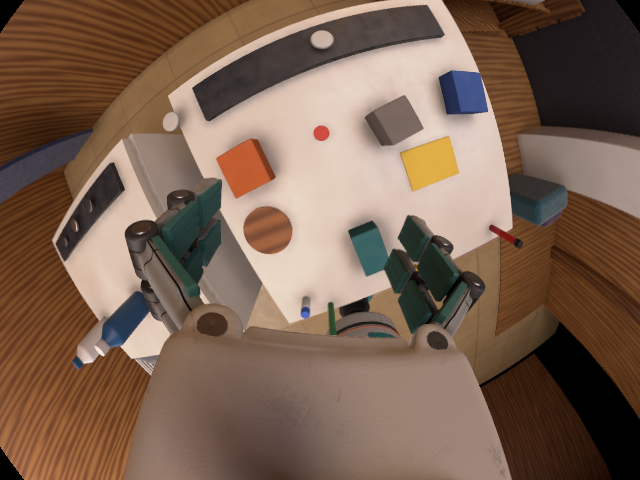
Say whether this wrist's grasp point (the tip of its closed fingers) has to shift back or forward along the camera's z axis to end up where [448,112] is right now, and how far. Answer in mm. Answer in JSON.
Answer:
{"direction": "forward", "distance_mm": 238}

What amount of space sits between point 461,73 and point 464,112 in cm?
8.5

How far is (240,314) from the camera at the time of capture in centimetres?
67.7

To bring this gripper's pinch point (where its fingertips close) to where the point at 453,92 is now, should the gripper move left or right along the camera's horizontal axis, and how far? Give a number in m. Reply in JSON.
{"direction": "right", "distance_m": 0.273}

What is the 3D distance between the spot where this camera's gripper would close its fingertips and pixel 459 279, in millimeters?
94

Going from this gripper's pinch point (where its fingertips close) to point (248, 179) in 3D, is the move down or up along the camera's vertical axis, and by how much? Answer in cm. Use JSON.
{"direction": "up", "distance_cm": 10.4}

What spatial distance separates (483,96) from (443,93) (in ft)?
0.297

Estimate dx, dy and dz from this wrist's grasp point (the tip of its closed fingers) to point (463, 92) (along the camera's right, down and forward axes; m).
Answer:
(0.291, -0.286, 0.179)

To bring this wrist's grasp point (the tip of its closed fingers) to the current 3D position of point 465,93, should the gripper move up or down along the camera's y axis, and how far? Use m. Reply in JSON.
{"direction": "up", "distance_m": 0.285}

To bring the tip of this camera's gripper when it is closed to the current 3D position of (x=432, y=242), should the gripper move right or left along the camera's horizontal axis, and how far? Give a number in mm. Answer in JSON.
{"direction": "right", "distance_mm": 70}

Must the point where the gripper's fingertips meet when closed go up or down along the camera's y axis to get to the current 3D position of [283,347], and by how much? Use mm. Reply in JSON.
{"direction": "down", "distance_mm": 32}

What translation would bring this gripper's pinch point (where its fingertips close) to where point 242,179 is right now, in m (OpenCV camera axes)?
(-0.139, -0.105, 0.252)

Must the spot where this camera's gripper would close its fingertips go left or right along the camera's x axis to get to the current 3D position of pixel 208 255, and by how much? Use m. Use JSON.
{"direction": "left", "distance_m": 0.062}

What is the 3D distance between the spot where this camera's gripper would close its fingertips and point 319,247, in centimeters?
36.5

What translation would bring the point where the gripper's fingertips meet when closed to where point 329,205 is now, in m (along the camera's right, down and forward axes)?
(0.025, -0.065, 0.329)

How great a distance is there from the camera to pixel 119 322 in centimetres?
43.6

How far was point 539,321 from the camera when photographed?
1.931 m

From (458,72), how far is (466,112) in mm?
87

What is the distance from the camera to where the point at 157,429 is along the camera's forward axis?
23 mm

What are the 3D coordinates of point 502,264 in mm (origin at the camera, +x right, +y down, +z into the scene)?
(1585, 213, 1547)
